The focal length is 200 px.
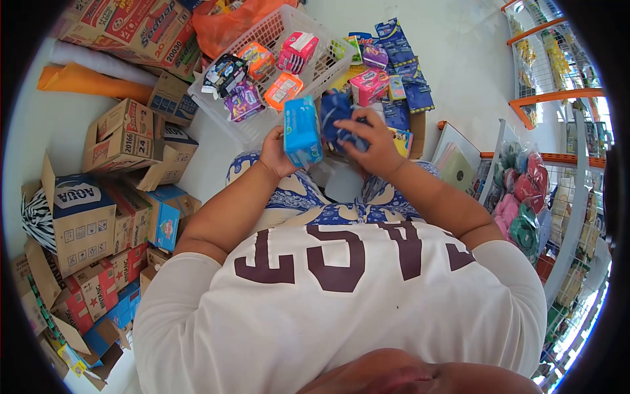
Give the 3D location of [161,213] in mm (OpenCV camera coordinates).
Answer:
(-752, 88, 800)

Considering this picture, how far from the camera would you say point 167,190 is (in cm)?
90.0

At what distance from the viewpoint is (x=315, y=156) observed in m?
0.378

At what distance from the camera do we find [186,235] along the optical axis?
0.294m

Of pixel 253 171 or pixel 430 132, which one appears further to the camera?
pixel 430 132

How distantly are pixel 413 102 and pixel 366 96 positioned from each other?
197 mm

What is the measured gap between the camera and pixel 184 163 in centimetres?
94.9

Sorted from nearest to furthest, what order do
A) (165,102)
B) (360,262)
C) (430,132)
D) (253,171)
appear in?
1. (360,262)
2. (253,171)
3. (165,102)
4. (430,132)

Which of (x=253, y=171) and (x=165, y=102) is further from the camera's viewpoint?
(x=165, y=102)

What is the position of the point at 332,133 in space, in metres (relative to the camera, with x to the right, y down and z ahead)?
(0.036, -0.107, 0.336)

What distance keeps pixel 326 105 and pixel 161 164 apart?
781 millimetres

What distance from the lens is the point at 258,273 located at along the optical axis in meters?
0.168

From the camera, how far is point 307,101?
1.235 feet

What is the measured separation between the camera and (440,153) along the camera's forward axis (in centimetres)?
88.6

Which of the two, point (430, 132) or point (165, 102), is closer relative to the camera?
point (165, 102)

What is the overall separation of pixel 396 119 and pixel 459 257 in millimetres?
675

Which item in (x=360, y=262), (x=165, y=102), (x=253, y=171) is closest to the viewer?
(x=360, y=262)

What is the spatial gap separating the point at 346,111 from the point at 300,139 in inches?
3.77

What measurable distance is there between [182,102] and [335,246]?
3.420 ft

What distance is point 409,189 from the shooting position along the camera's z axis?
33.5 cm

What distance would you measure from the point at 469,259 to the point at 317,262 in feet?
0.505

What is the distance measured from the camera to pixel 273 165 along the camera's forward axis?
40.2 centimetres

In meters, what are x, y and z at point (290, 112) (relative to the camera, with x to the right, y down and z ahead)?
(-0.042, -0.165, 0.374)
